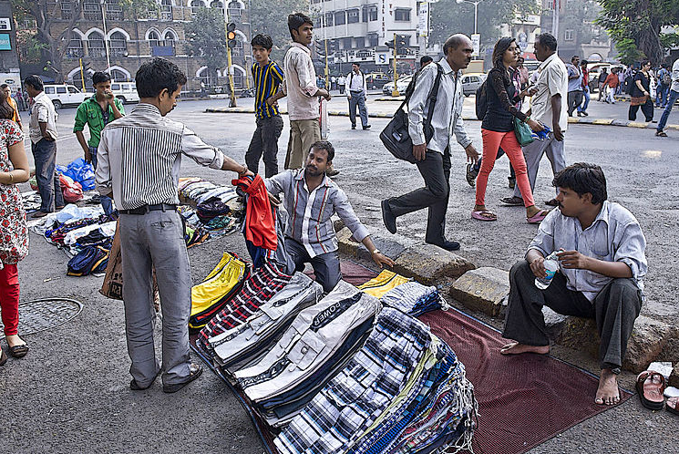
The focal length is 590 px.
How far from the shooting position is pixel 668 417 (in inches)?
120

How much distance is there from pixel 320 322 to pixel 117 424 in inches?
48.1

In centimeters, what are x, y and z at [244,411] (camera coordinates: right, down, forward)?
(-52, 101, 322)

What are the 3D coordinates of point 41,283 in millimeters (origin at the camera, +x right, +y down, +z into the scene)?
(-2739, 516, 5399)

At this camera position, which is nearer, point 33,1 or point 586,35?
point 33,1

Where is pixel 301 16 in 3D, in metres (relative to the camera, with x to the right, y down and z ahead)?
(-0.42, -2.28, 6.47)

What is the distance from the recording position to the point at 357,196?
317 inches

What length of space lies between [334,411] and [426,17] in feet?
133

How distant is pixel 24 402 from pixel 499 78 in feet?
17.5

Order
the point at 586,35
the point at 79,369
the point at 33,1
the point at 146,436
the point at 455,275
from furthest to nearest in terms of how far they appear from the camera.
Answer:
the point at 586,35, the point at 33,1, the point at 455,275, the point at 79,369, the point at 146,436

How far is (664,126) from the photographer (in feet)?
45.5

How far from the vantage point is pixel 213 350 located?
3.59 m

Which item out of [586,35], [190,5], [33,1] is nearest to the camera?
[33,1]

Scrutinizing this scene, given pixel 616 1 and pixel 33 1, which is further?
pixel 33 1

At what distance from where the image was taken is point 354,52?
5772 centimetres

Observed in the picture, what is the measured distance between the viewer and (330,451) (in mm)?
2533

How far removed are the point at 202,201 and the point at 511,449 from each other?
4.93 m

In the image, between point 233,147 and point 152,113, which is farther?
point 233,147

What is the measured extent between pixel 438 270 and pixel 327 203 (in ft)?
3.94

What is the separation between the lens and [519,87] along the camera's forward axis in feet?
22.1

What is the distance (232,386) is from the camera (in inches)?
136

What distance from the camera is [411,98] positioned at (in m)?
5.48

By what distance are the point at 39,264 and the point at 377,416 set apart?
4.59 meters
